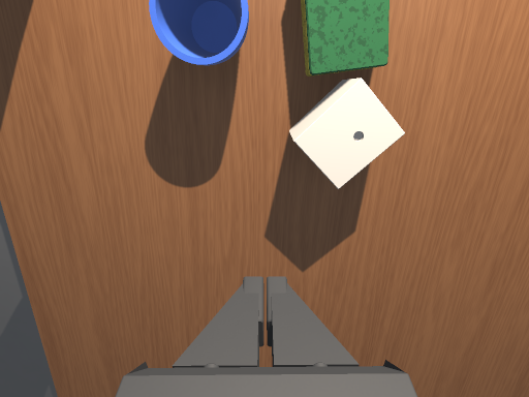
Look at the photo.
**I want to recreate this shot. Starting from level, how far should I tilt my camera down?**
About 70 degrees.

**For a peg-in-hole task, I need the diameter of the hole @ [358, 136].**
About 0.7 cm.

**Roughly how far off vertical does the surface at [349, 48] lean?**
About 90 degrees.

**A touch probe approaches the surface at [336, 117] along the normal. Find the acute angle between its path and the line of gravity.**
About 0 degrees.

